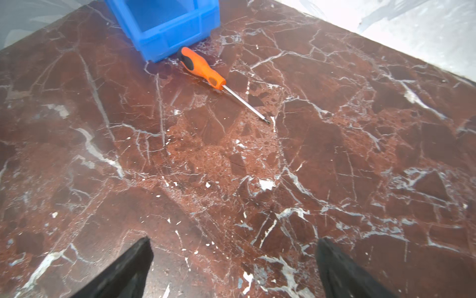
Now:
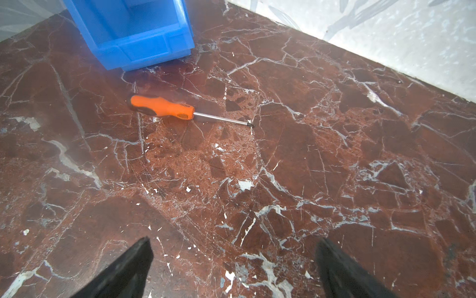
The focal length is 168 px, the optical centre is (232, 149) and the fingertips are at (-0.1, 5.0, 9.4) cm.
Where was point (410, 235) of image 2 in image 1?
[451, 253]
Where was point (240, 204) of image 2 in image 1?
[261, 205]
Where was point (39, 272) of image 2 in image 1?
[66, 254]
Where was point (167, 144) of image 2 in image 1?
[187, 138]
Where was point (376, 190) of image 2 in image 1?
[412, 200]
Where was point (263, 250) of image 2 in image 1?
[284, 254]
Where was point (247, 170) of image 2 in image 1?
[268, 169]
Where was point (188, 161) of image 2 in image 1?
[208, 156]
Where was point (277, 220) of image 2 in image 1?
[299, 224]
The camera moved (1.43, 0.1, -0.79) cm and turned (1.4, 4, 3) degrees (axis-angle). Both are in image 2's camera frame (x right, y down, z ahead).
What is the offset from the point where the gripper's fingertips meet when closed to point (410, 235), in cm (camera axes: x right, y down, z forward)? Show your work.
In image 1: (451, 253)
Lens distortion: small
With the camera's turn undone = (451, 253) rotated by (-1.4, -4, -3) degrees = (429, 239)
Parallax in x = 429 − 410 = 19 px
Pixels from centre = 429 − 232 = 197 px
Depth = (focal length × move right − pixels from centre × move ahead) ÷ parallax = (168 × 1.43 − 197 × (-0.79)) ÷ 19 = (240.24 − (-155.63)) ÷ 19 = 395.87 ÷ 19 = 20.8 cm
Right of the camera ≈ 22.3 cm
Down from the camera ≈ 9.9 cm
From the fingertips = (right, down, depth) − fingertips = (22.3, 9.9, 20.8) − (-0.1, 5.0, 9.4) = (22.4, 4.9, 11.4) cm
Between the fingers? no
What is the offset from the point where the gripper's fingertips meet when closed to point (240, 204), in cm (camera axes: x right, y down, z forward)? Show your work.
In image 1: (261, 205)
Lens distortion: small
With the camera's turn undone = (261, 205) rotated by (-1.4, -4, -3) degrees = (252, 208)
Parallax in x = 252 − 240 = 12 px
Pixels from centre = 252 − 232 = 20 px
Depth = (focal length × move right − pixels from centre × move ahead) ÷ parallax = (168 × 1.43 − 20 × (-0.79)) ÷ 12 = (240.24 − (-15.8)) ÷ 12 = 256.04 ÷ 12 = 21.3 cm
Right of the camera ≈ 1.1 cm
Down from the camera ≈ 6.6 cm
From the fingertips = (right, down, depth) − fingertips = (1.1, 6.6, 21.3) − (-0.1, 5.0, 9.4) = (1.2, 1.6, 11.9) cm
Between the fingers? no
